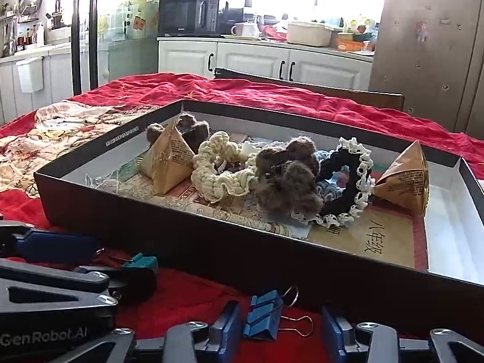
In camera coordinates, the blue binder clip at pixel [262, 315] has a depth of 15cm.
